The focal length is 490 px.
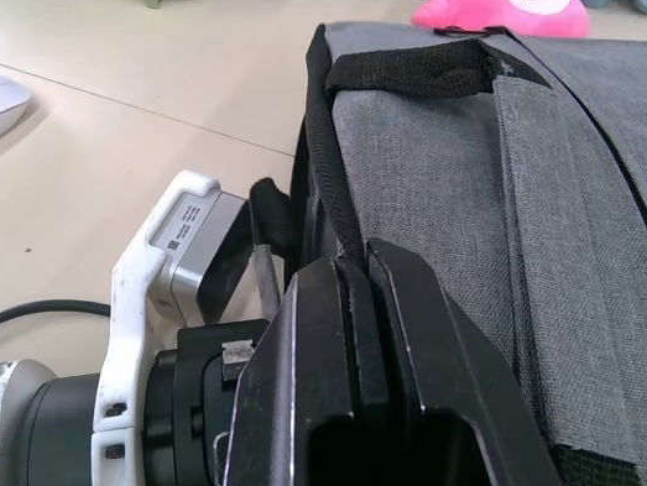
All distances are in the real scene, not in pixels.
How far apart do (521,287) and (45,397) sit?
116 millimetres

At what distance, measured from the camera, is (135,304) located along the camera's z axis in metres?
0.13

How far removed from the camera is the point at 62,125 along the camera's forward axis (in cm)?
30.5

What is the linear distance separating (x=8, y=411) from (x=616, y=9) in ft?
1.46

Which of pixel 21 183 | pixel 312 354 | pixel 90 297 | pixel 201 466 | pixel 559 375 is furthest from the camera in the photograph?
pixel 21 183

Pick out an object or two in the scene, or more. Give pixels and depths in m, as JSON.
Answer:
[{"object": "grey bag", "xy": [600, 207], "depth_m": 0.119}]

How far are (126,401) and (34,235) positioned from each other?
0.18 meters

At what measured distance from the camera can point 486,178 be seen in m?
0.12

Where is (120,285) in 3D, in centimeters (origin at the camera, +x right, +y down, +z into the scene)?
(-5.8, 1.2, 13.7)

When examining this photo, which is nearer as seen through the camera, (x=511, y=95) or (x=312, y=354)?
(x=312, y=354)

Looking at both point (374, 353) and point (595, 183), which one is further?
point (595, 183)

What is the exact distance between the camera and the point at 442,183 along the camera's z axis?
12.4cm

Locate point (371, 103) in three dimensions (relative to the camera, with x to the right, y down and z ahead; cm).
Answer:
(1.4, -4.0, 13.9)

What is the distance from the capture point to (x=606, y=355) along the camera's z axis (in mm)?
89

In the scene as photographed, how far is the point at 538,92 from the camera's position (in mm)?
135

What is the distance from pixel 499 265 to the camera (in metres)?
0.11

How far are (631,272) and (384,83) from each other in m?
0.08

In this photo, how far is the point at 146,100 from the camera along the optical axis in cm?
31.8
